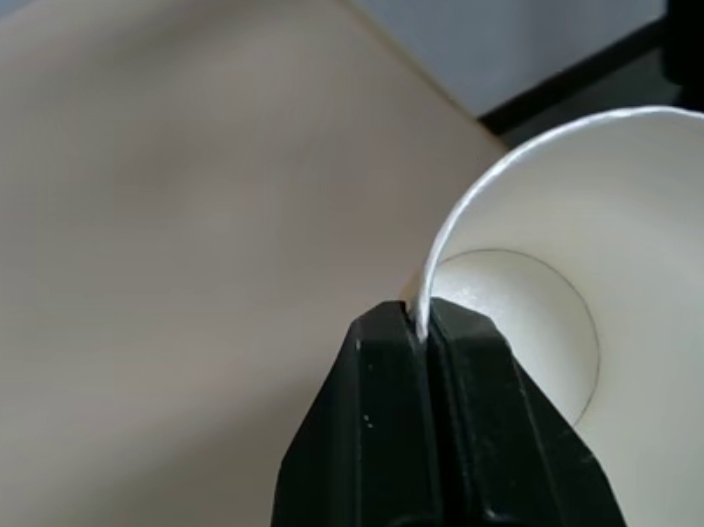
Q1. point (596, 384) further than 20 inches from cam
A1. No

Q2. Depth to point (648, 255), please.
A2. 5.2 inches

Q3. Looking at this photo, what's the depth of point (593, 246)?
A3. 5.6 inches

Q4. Say the depth of point (673, 314).
A4. 5.4 inches

Q5. Let me know the depth of point (689, 119).
A5. 3.5 inches

Q6. which is deeper point (655, 138) or point (612, 424)
A6. Point (612, 424)

